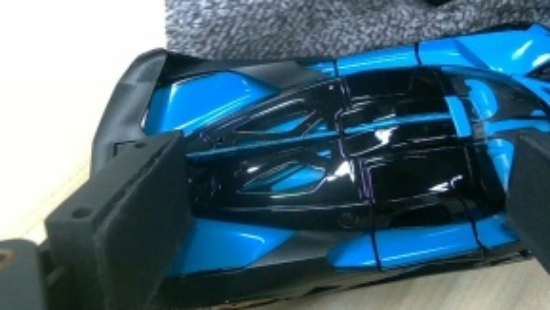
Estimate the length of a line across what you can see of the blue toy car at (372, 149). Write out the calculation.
True size ≈ 5.6 cm
Endpoints: (364, 53), (384, 281)
Size in the image = sqrt((384 - 364)^2 + (281 - 53)^2) = 229 px
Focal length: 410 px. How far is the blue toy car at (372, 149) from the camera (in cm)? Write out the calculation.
Depth = focal length * true size / size in the image = 410 * 5.6 / 229 = 10.0 cm
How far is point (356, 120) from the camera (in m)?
0.096
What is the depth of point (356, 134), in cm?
9.4
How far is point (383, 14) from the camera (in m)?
0.130
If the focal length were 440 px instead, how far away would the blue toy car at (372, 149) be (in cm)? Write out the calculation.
Depth = focal length * true size / size in the image = 440 * 5.6 / 229 = 10.8 cm
